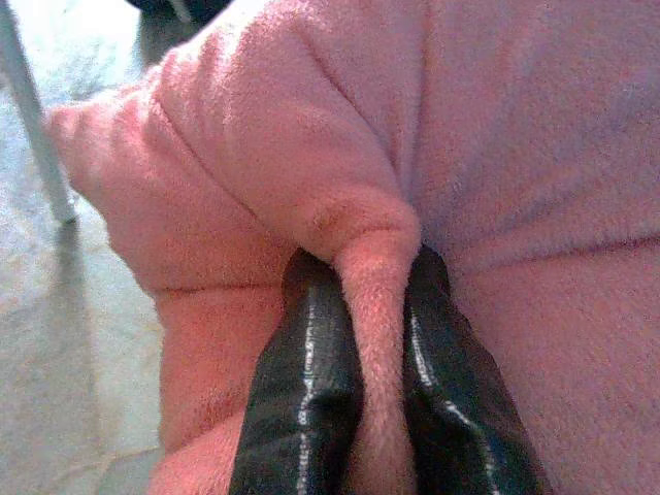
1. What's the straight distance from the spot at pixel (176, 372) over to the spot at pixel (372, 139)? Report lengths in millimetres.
Approximately 74 millimetres.
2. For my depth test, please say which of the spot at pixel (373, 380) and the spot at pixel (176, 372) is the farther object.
The spot at pixel (176, 372).
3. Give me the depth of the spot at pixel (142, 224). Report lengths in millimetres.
Approximately 113 millimetres.
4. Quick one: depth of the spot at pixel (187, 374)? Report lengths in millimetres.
Approximately 103 millimetres.
